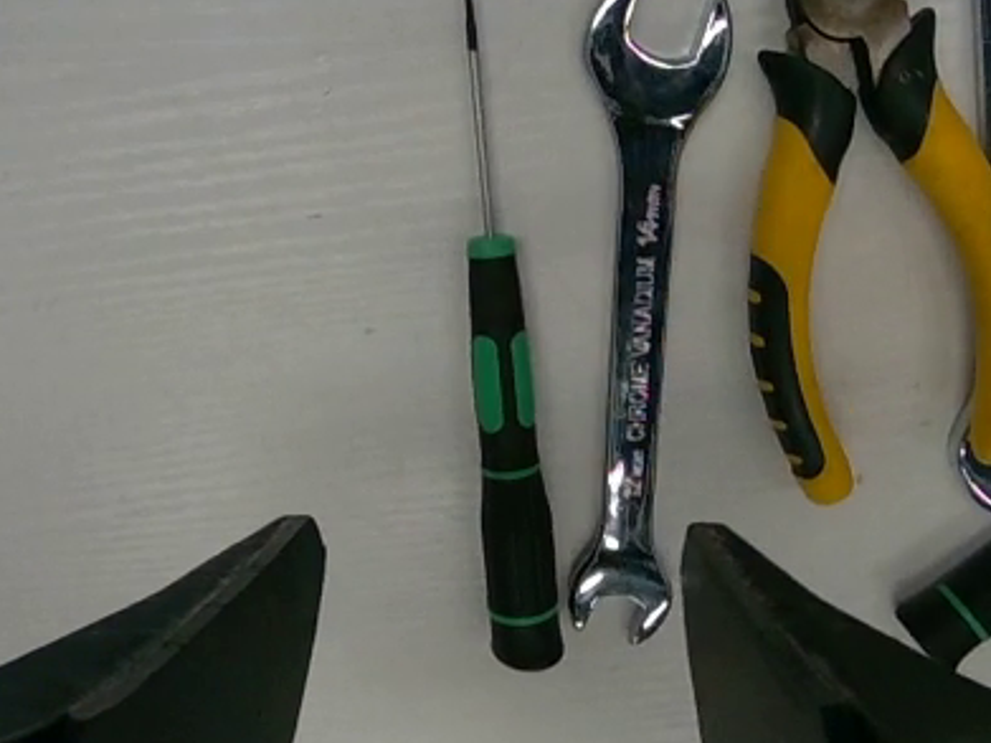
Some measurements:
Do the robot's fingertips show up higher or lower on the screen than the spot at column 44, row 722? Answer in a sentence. The robot's fingertips are higher in the 2D image.
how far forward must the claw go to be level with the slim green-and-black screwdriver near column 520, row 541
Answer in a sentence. The slim green-and-black screwdriver near column 520, row 541 lies ahead of the gripper tips, along the gripper axis, by 4 centimetres.
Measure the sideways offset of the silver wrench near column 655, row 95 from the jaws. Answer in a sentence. The off-center distance of the silver wrench near column 655, row 95 from the gripper centerline is 3 centimetres right.
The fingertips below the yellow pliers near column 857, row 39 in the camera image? Yes.
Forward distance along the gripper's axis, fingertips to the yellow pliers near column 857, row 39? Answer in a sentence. Along the tool axis, the yellow pliers near column 857, row 39 sit beyond the tool tip by 9 centimetres.
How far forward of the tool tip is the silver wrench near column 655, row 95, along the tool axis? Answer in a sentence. The approach depth from the fingertips to the silver wrench near column 655, row 95 is about 9 centimetres.
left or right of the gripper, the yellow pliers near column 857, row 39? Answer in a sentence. To bring the tool in line with the yellow pliers near column 857, row 39, nudge it right.
